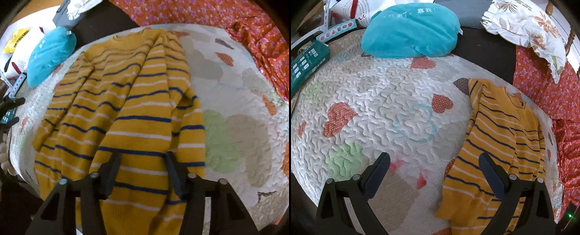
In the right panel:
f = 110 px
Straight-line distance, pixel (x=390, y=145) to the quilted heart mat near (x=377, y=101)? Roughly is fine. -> 11cm
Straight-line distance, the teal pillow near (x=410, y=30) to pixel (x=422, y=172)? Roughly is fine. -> 38cm
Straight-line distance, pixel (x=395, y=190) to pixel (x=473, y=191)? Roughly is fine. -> 13cm
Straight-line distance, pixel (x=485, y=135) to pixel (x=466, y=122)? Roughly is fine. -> 6cm
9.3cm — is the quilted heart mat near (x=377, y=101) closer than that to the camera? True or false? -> false
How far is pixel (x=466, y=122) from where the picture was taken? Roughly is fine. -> 26cm
